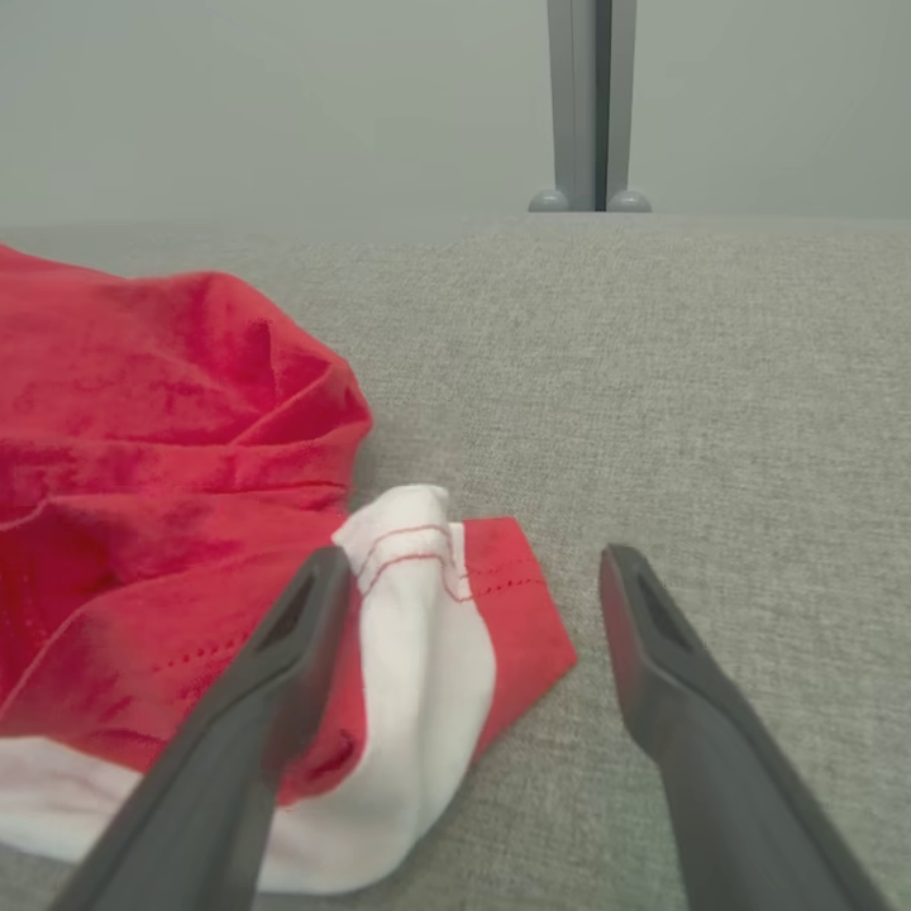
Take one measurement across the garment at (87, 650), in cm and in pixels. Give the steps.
True size ≈ 12.0 cm
Opposite edges: (58, 855), (140, 279)
Size in pixels = √((140 − 58)² + (855 − 279)²) = 582 px
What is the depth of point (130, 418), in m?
0.13
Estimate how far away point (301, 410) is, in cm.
13.9
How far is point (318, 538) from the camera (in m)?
0.12
